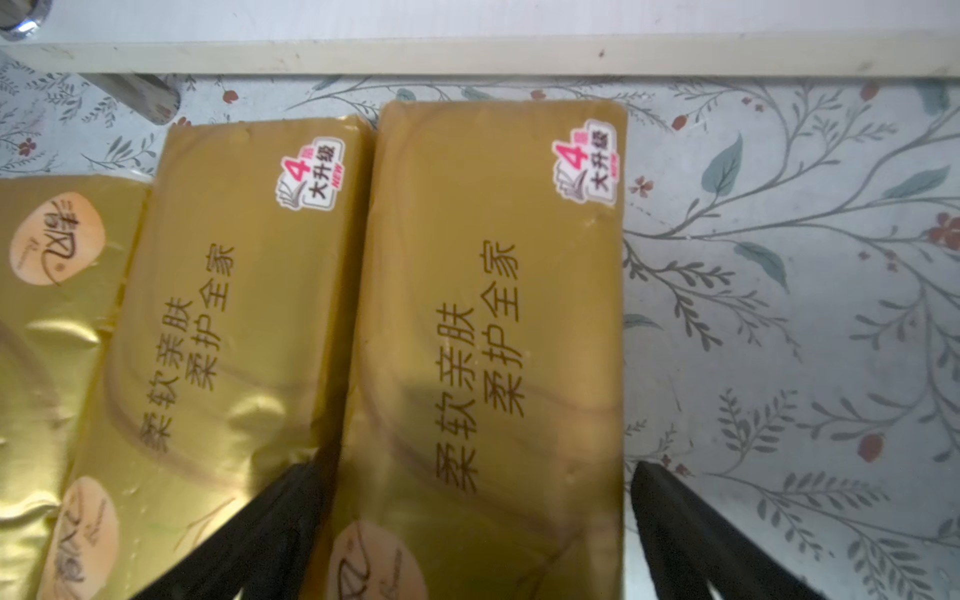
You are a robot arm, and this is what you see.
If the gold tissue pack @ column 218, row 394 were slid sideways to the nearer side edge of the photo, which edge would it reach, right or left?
left
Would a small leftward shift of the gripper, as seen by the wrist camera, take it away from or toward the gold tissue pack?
toward
